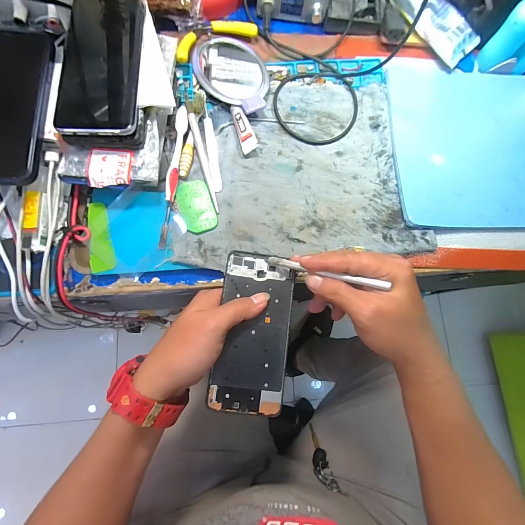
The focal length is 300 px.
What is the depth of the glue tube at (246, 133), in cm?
33.2
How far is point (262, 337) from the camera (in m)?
0.294
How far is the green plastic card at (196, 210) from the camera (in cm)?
31.6
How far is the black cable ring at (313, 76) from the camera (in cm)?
35.4
